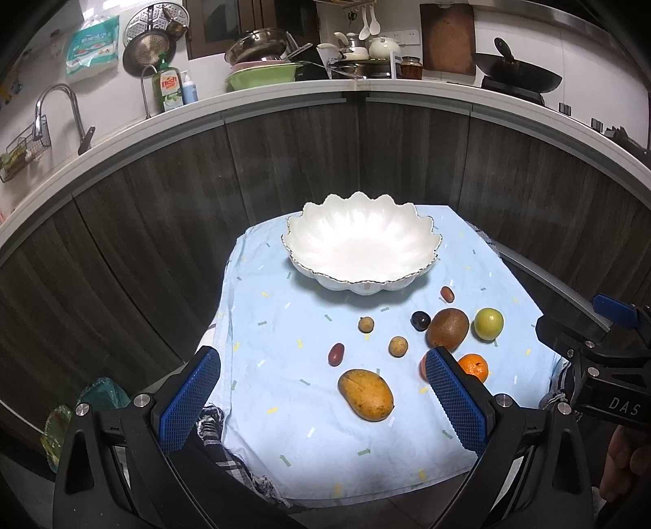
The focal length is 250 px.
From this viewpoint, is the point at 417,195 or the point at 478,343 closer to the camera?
the point at 478,343

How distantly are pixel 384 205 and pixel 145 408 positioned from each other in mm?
539

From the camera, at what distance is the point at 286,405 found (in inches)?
10.92

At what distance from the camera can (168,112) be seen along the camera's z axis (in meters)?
0.362

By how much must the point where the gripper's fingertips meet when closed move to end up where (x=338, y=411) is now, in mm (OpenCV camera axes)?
(20, 127, 136)

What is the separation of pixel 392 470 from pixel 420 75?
51.65 inches

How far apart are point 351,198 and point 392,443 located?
0.474 meters

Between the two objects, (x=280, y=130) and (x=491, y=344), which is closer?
(x=491, y=344)

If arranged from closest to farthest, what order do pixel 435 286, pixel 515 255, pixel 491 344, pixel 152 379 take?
pixel 491 344 < pixel 435 286 < pixel 515 255 < pixel 152 379

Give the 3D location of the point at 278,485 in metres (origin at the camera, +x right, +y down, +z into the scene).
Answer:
(-0.048, 0.225, 0.196)

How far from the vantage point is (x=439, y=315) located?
310 mm

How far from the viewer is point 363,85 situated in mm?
589

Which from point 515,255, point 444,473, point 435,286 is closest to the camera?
point 444,473

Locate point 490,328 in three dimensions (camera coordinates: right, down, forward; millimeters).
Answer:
(237, 74, 288)

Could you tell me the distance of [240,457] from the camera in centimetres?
21.2

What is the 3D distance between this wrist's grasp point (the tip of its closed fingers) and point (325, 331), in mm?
234

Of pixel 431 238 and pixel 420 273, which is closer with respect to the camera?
pixel 420 273

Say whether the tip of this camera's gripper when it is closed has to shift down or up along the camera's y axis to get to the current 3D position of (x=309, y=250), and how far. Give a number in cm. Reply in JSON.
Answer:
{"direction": "up", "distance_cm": 8.5}

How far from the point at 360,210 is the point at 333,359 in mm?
344

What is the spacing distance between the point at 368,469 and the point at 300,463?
75 millimetres

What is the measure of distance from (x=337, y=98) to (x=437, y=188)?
1.322 feet

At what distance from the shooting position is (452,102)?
445mm

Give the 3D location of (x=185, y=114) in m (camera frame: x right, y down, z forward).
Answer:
(-0.291, -0.342, 0.390)

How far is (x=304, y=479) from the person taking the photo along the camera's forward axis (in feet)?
0.675

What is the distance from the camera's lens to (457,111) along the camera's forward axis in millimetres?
449

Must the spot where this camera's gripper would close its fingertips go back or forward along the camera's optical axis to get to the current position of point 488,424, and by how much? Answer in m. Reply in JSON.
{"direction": "back", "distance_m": 0.076}

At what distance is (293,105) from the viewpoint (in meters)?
0.555
